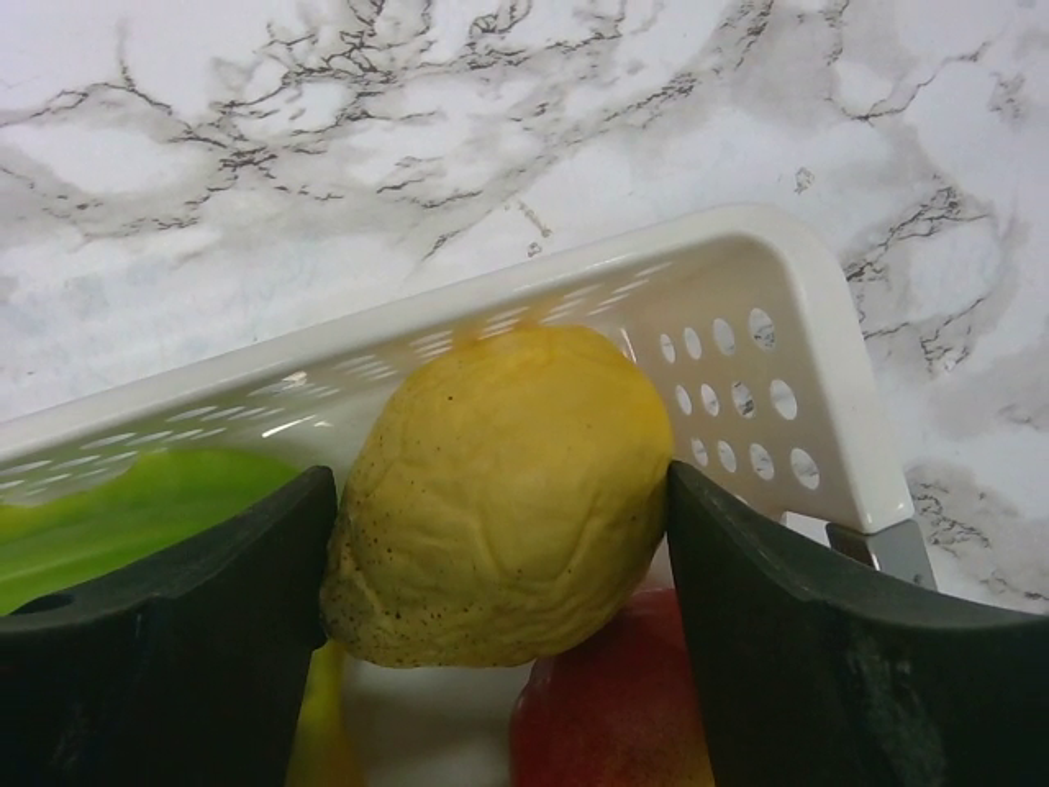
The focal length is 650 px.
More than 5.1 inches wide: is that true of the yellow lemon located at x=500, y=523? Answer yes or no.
no
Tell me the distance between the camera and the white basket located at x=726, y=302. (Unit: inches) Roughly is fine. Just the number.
5
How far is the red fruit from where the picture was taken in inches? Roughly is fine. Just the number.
5
